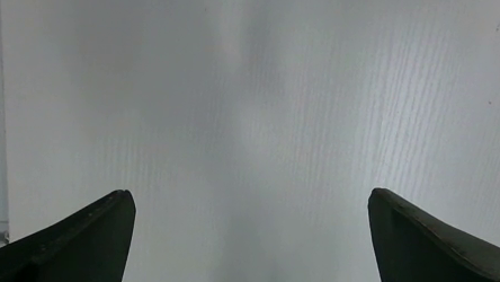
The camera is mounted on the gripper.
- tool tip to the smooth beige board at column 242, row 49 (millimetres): 182
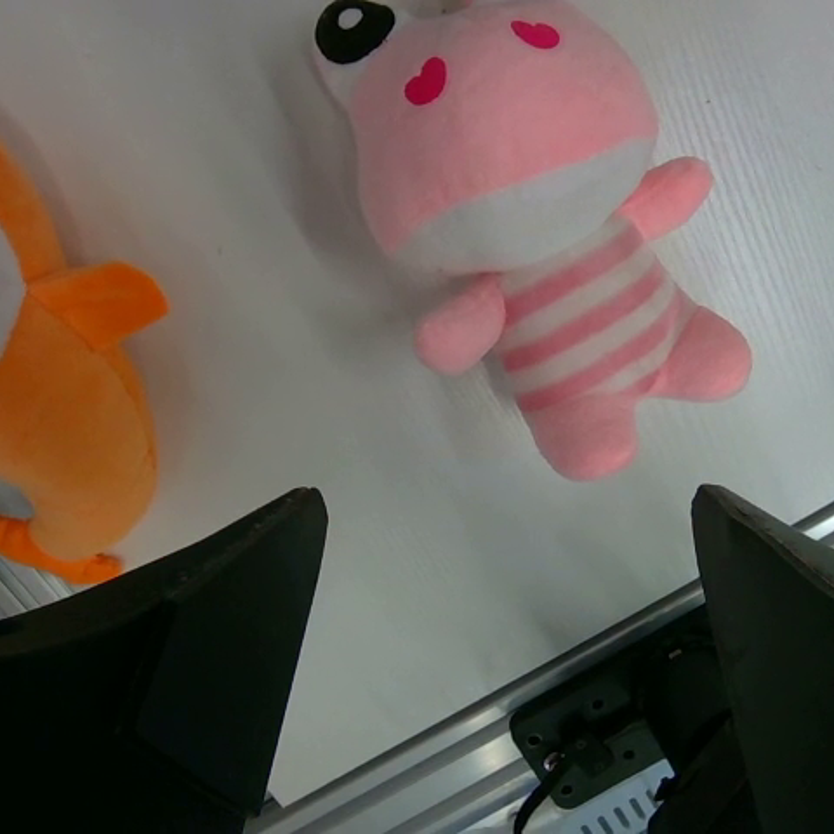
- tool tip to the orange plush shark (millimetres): 183
